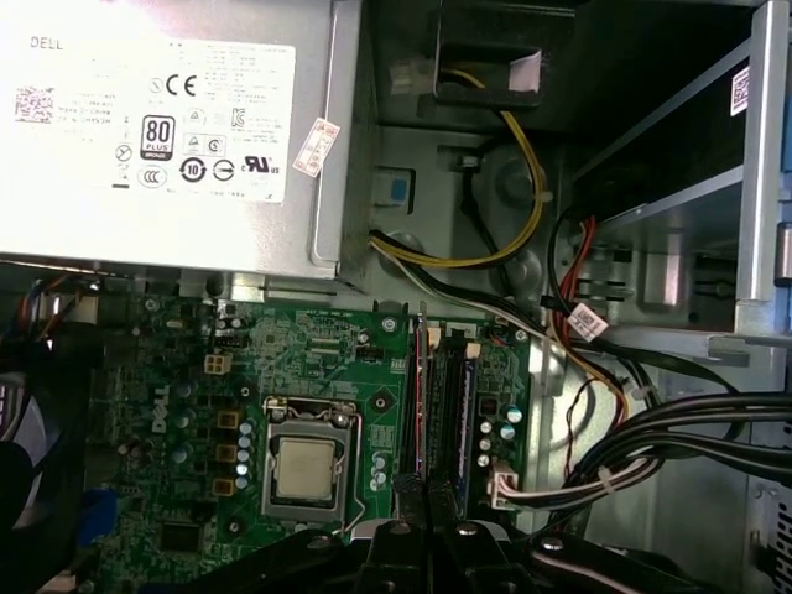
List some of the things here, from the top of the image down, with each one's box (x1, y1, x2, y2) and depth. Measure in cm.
1. white cable connector: [390, 58, 434, 95], 20.0 cm
2. red cable: [556, 217, 596, 344], 23.9 cm
3. green motherboard: [89, 296, 528, 594], 26.8 cm
4. black cable bundle: [563, 392, 792, 489], 20.4 cm
5. silver CPU processor: [261, 397, 360, 525], 26.3 cm
6. white cable connector: [486, 460, 519, 511], 24.7 cm

